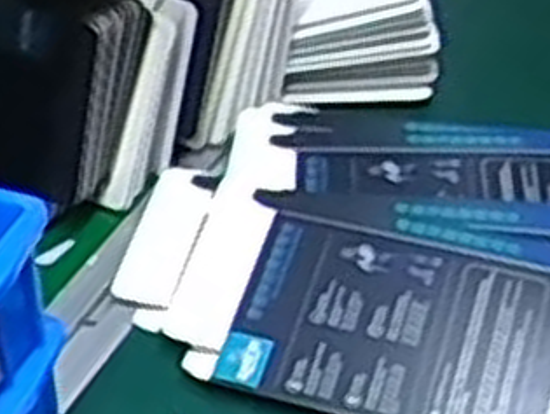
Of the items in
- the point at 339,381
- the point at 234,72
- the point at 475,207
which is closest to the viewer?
the point at 339,381

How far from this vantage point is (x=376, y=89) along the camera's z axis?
2.468 feet

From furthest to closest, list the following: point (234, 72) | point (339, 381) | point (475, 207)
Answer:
point (234, 72), point (475, 207), point (339, 381)

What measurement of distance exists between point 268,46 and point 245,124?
4.5 cm

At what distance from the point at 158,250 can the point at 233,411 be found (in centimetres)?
15.4

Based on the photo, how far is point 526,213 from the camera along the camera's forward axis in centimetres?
64.3

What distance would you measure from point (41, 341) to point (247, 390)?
101 mm

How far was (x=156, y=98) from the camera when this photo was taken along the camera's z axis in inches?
27.06

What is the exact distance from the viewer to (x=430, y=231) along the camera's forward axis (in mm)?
634

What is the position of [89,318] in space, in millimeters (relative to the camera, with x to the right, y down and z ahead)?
(-87, 53, 645)

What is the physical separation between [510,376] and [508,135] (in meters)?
0.15

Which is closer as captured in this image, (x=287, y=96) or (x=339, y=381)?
(x=339, y=381)

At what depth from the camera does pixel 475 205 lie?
0.65 meters

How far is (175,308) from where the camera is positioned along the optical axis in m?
0.63

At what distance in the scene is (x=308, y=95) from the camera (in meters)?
0.75

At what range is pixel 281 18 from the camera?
72.7 centimetres

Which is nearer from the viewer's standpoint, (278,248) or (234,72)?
(278,248)

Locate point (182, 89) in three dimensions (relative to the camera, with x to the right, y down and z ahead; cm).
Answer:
(-4.7, -6.0, 70.1)

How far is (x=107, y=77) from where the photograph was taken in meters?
0.65

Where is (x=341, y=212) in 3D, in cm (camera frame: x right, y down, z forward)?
(3.1, 0.2, 65.0)

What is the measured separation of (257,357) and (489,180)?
0.16m

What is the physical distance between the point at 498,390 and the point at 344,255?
0.09 meters

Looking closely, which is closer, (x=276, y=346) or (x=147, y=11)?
(x=276, y=346)
